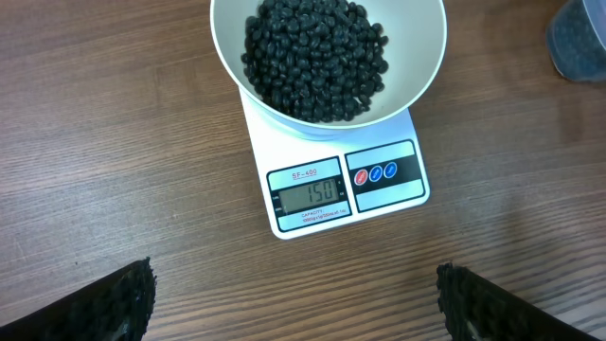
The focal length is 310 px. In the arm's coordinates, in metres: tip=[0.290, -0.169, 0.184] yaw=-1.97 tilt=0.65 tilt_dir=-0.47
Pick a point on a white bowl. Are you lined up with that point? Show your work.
White bowl: pixel (411, 18)
Spot straight below the gripper: (290, 248)
Error right in the image ≈ 0.095 m
Error up in the image ≈ 0.190 m
Image right, in the arm's axes = (cos(yaw), sin(yaw)) = (cos(-1.97), sin(-1.97)) = (-0.389, -0.921)
Image up, in the arm's axes = (-sin(yaw), cos(yaw)) = (0.921, -0.389)
Move = error right × image right + error up × image up = 0.095 × (-0.389, -0.921) + 0.190 × (0.921, -0.389) = (0.138, -0.161) m
Target = tip + move = (0.290, -0.169) + (0.138, -0.161) = (0.428, -0.330) m
Length of the move = √(0.138² + (-0.161)²) = 0.212 m
Lined up (within 0.02 m)? 0.212 ≥ 0.02, so no
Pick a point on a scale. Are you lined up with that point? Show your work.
Scale: pixel (339, 181)
Spot straight below the gripper: (290, 248)
Error right in the image ≈ 0.042 m
Error up in the image ≈ 0.061 m
Image right, in the arm's axes = (cos(yaw), sin(yaw)) = (cos(-1.97), sin(-1.97)) = (-0.389, -0.921)
Image up, in the arm's axes = (-sin(yaw), cos(yaw)) = (0.921, -0.389)
Move = error right × image right + error up × image up = 0.042 × (-0.389, -0.921) + 0.061 × (0.921, -0.389) = (0.040, -0.062) m
Target = tip + move = (0.290, -0.169) + (0.040, -0.062) = (0.330, -0.231) m
Length of the move = √(0.040² + (-0.062)²) = 0.074 m
Lined up (within 0.02 m)? 0.074 ≥ 0.02, so no
